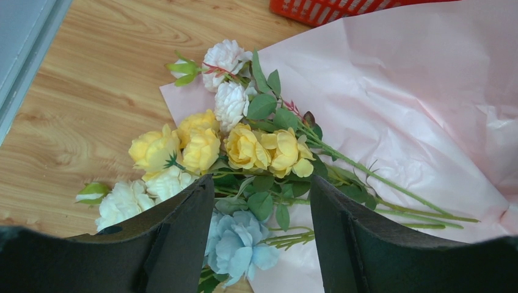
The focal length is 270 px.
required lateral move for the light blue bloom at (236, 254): left
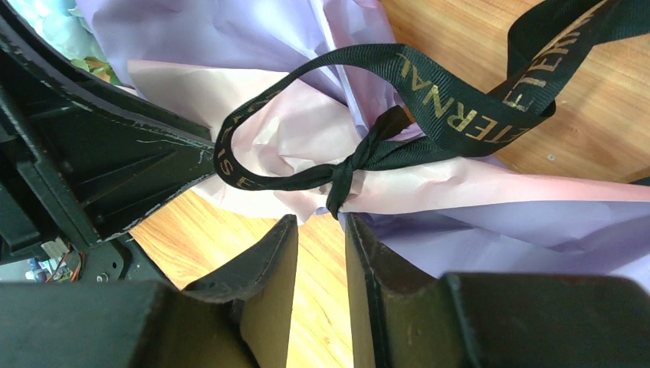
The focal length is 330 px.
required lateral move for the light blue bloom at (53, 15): left
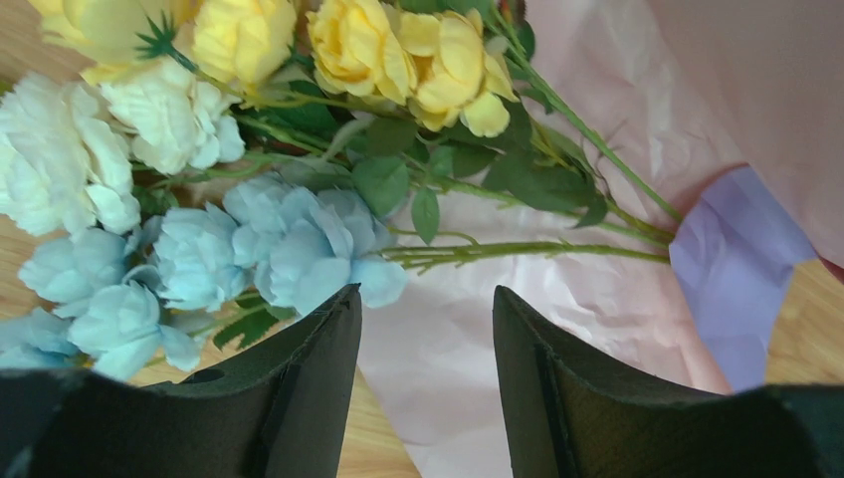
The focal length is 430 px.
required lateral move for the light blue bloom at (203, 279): left
